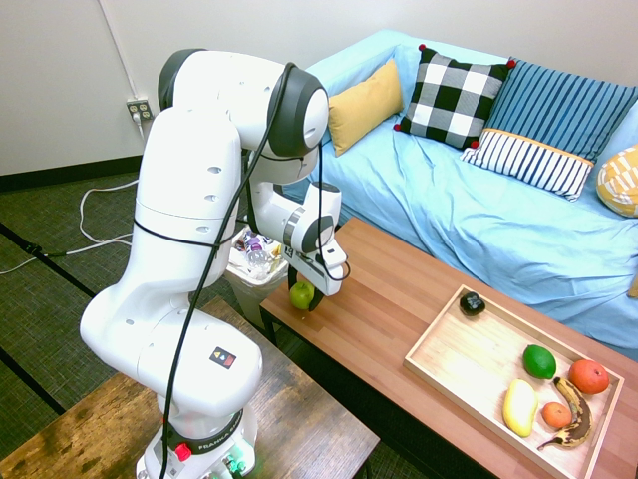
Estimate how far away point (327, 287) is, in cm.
95.6
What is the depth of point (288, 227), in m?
0.831
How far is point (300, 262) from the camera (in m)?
1.016
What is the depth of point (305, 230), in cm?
82.0
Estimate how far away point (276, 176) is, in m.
0.677
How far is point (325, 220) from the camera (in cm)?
84.0
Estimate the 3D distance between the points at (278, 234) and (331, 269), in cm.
16.9
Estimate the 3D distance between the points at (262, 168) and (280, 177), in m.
0.045
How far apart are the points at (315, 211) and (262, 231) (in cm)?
12.5
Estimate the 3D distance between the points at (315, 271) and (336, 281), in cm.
6.1
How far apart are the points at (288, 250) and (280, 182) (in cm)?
37.6
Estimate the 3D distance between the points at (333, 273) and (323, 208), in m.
0.172
